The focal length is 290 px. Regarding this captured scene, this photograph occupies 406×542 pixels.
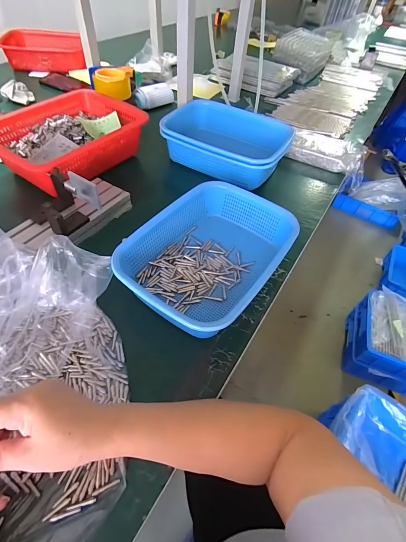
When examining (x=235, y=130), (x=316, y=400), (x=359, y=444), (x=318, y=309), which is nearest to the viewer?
(x=235, y=130)

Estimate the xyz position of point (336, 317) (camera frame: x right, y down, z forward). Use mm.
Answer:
(607, 213, 1306)

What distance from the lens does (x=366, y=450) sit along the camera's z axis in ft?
2.634

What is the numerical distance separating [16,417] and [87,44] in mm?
916

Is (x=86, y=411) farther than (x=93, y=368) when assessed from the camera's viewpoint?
No

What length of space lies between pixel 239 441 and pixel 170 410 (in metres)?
0.083

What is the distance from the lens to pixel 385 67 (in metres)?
1.296

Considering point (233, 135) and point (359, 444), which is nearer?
point (233, 135)

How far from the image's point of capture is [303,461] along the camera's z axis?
0.886ft

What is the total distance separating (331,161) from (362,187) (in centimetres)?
134.5

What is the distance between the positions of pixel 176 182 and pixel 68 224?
1.081 feet

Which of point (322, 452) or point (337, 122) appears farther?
point (337, 122)

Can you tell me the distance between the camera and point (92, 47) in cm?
78.3

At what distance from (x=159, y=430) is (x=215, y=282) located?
0.245 meters

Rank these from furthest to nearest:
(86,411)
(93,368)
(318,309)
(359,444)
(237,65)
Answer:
(318,309) → (237,65) → (359,444) → (93,368) → (86,411)

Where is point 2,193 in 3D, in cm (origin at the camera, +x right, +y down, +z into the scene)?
(-47.4, -18.3, 67.7)

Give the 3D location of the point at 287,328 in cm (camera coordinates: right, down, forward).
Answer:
(35.5, 24.2, 121.3)

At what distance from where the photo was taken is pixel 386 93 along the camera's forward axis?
45.40 inches

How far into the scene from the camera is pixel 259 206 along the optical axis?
529 millimetres

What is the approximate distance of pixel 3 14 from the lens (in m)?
1.362

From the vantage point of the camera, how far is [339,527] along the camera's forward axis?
19.7 centimetres

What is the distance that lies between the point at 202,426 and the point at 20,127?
693mm

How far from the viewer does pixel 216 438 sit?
30.6 cm
